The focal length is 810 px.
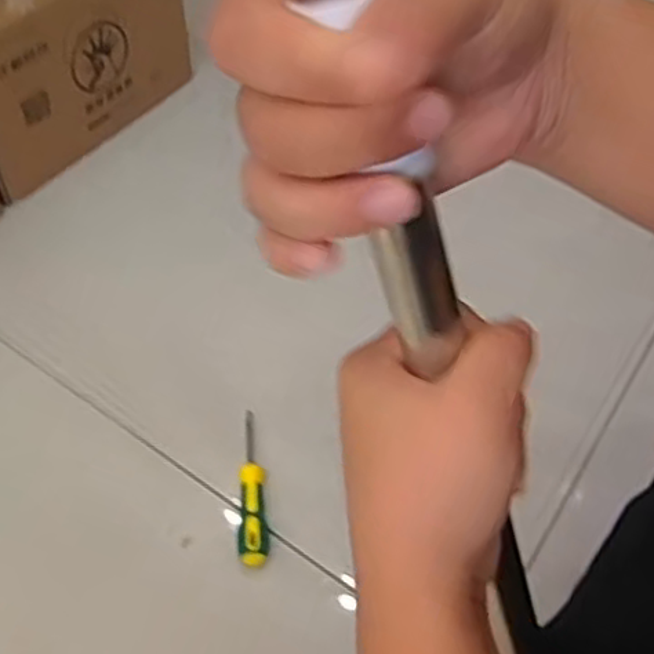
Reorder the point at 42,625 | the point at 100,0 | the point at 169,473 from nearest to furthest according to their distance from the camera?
the point at 42,625, the point at 169,473, the point at 100,0

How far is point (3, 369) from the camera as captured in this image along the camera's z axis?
2.816 ft

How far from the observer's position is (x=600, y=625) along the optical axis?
0.43 meters

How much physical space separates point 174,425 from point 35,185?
385 mm

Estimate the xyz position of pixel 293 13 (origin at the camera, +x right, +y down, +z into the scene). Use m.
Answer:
(-0.008, -0.073, 0.186)

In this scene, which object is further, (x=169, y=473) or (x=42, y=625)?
(x=169, y=473)

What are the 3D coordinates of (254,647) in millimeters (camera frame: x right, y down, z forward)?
(-62, 274, 715)

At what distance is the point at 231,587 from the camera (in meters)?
0.74

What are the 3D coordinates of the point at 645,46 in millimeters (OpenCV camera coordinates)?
(98, -86, 245)

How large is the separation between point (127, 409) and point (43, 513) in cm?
13.1

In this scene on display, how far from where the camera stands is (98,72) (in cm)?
98.1

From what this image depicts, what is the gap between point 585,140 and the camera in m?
0.25

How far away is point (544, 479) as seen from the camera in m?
0.80

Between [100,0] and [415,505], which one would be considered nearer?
[415,505]

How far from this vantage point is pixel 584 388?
0.82 meters

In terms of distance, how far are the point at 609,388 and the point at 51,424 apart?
22.07 inches

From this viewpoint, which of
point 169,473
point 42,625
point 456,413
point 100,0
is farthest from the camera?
point 100,0

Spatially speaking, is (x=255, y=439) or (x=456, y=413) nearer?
(x=456, y=413)

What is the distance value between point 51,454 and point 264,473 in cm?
21.2

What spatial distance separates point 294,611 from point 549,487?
0.27 m

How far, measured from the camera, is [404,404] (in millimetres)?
251

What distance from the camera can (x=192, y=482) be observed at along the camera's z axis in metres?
0.79

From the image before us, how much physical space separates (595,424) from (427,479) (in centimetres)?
61.6
